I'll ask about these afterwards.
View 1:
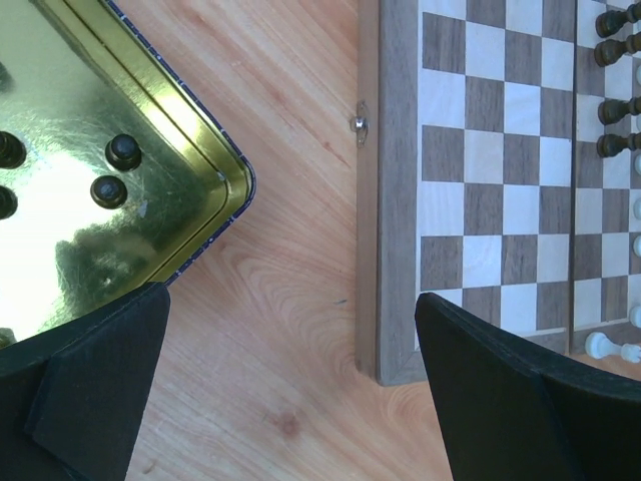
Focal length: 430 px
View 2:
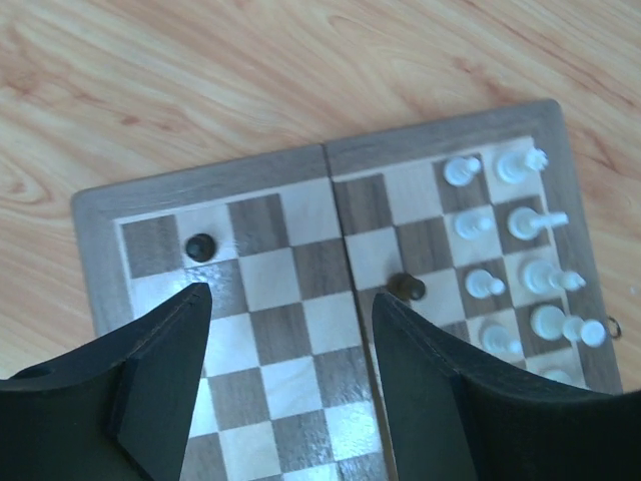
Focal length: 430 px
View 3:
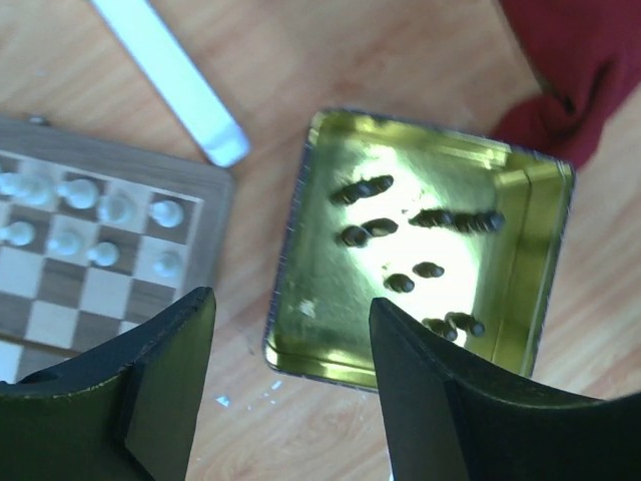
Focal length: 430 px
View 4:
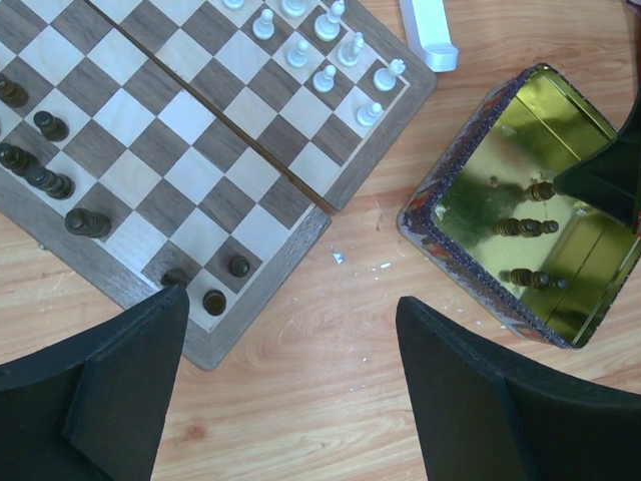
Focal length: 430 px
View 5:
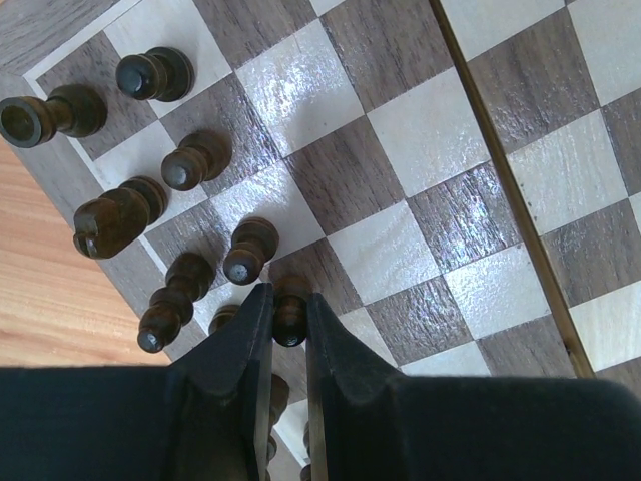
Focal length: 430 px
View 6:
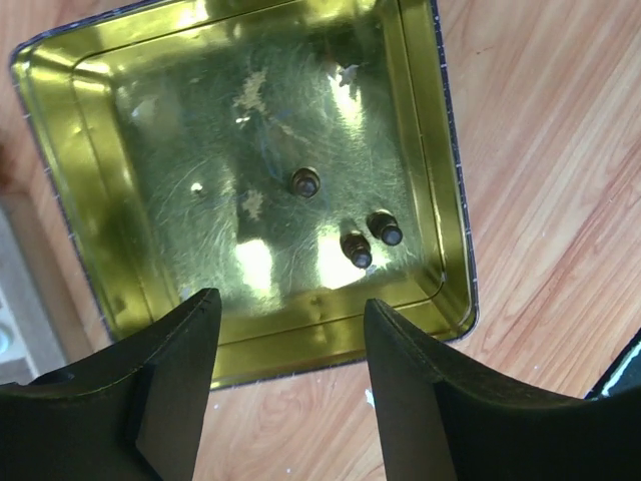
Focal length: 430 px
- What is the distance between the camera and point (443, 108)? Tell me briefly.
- Close to 7.2 inches.
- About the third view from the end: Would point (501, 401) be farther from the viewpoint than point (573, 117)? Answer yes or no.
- no
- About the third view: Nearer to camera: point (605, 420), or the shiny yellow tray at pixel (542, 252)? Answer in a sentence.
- Point (605, 420) is the nearer one.
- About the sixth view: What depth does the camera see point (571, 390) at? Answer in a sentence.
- The depth is 10.9 inches.
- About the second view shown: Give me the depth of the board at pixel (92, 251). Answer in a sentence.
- It's about 9.0 inches away.
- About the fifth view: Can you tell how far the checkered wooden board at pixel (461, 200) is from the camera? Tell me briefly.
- 5.6 inches.
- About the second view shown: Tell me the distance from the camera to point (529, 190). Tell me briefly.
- Around 10.2 inches.
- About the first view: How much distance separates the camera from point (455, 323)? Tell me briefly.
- Maybe 4.6 inches.
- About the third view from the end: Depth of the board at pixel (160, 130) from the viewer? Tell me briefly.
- Looks like 11.6 inches.
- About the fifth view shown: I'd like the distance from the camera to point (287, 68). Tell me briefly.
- Estimated at 5.1 inches.
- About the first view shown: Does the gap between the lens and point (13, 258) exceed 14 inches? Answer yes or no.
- no
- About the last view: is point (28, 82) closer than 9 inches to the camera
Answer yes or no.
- yes
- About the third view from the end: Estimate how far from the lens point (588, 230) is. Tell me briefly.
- Maybe 16.5 inches.
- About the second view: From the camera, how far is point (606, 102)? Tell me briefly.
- Depth: 11.6 inches.
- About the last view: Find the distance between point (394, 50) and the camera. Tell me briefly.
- 8.5 inches.
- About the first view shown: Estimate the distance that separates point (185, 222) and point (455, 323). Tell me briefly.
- Best guess: 5.6 inches.
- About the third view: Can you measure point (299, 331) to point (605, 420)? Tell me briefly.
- Close to 11.2 inches.
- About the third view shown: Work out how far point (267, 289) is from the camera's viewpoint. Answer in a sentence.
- I'd say 12.6 inches.
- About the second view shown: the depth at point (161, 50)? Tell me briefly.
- Roughly 10.2 inches.
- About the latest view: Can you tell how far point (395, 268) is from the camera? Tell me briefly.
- Estimated at 9.7 inches.
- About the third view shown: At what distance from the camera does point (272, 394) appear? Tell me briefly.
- Around 12.7 inches.
